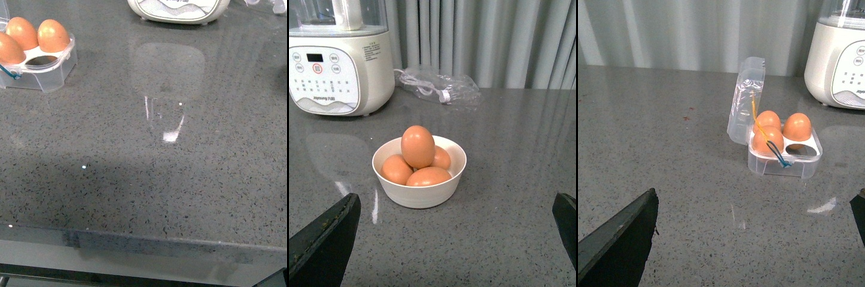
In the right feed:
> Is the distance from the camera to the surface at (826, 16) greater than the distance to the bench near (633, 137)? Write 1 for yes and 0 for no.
1
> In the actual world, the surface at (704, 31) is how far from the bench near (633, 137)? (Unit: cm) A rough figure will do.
44 cm
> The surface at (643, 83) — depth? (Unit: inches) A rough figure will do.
25 in
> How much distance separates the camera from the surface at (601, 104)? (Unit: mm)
511 mm
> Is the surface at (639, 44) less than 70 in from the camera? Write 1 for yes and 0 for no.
1
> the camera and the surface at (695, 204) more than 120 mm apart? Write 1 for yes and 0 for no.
1
